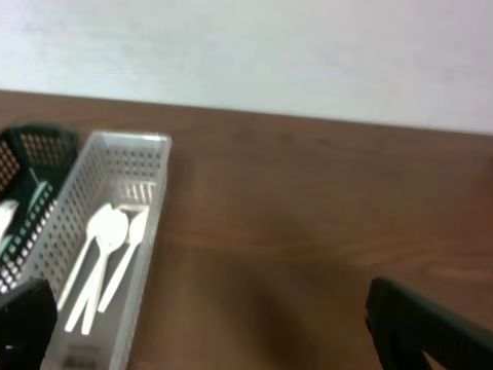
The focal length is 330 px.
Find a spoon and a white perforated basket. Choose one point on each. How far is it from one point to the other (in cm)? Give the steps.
Spoon: at (123, 263), depth ≈ 44.5 cm
White perforated basket: at (117, 176), depth ≈ 55.0 cm
Gap across the image ≈ 12.4 cm
Depth gap = 55.0 - 44.5 = 10.5 cm
Distance = √(gap across the image² + depth gap²) = √(12.4² + 10.5²) = 16.2 cm
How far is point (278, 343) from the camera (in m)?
0.386
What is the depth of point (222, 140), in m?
0.636
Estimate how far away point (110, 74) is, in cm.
67.6
